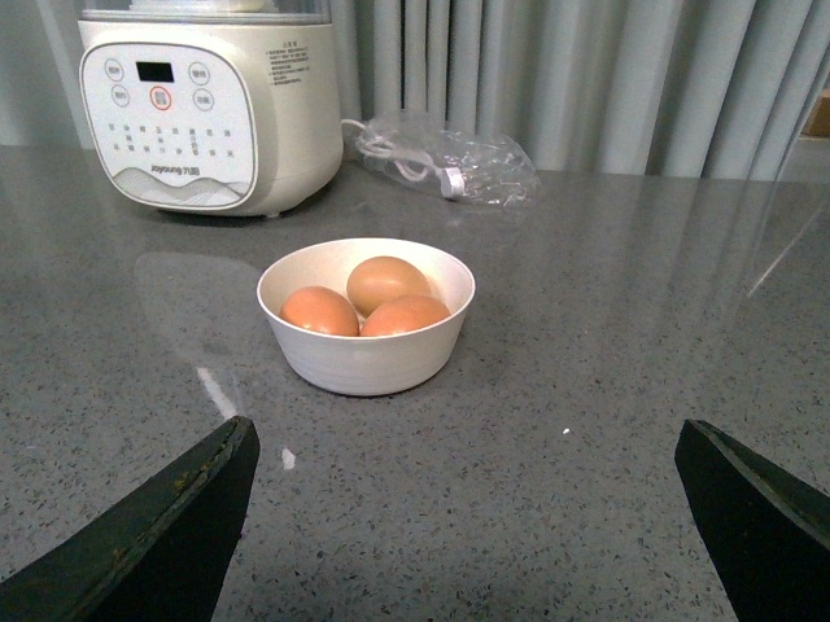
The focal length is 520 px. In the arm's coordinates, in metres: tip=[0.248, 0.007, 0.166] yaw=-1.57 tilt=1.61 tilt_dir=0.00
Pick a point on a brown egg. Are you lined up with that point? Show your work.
Brown egg: at (315, 307)
Where the gripper would land if lowered straight down: below the picture
Gap right in the picture: about -0.061 m
Gap up in the picture: about 0.164 m
Picture right, in the arm's axes = (cos(yaw), sin(yaw)) = (cos(-1.57), sin(-1.57)) = (0.001, -1.000)
Picture up, in the arm's axes = (-sin(yaw), cos(yaw)) = (1.000, 0.001)
Move = gap right * picture right + gap up * picture up = -0.061 * (0.001, -1.000) + 0.164 * (1.000, 0.001) = (0.164, 0.061) m
Target = tip + move = (0.248, 0.007) + (0.164, 0.061) = (0.412, 0.068) m
Length of the move = sqrt(0.164^2 + 0.061^2) = 0.175 m
Lined up (within 0.02 m)? 0.175 >= 0.02, so no
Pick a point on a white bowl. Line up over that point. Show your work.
White bowl: at (350, 366)
Where the gripper would land if lowered straight down: below the picture
Gap right in the picture: about -0.041 m
Gap up in the picture: about 0.132 m
Picture right, in the arm's axes = (cos(yaw), sin(yaw)) = (cos(-1.57), sin(-1.57)) = (0.001, -1.000)
Picture up, in the arm's axes = (-sin(yaw), cos(yaw)) = (1.000, 0.001)
Move = gap right * picture right + gap up * picture up = -0.041 * (0.001, -1.000) + 0.132 * (1.000, 0.001) = (0.132, 0.041) m
Target = tip + move = (0.248, 0.007) + (0.132, 0.041) = (0.380, 0.048) m
Length of the move = sqrt(0.132^2 + 0.041^2) = 0.138 m
Already lined up (within 0.02 m)? 0.138 >= 0.02, so no
